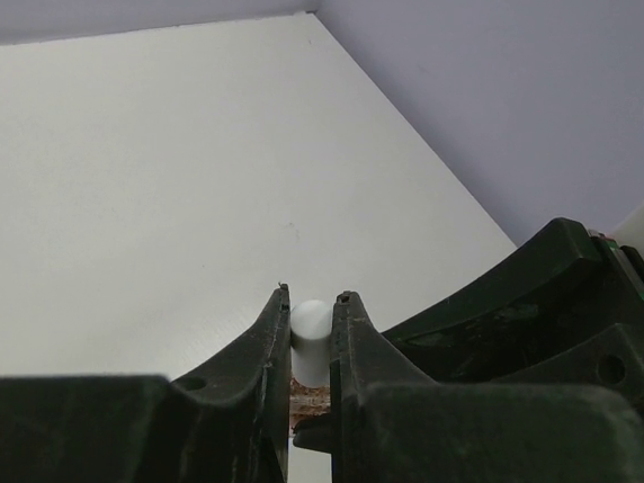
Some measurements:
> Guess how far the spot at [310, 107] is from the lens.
Approximately 72.4 centimeters.
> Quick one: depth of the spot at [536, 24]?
About 62.4 centimeters from the camera.
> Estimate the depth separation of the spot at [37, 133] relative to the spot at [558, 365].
Close to 38.6 centimeters.
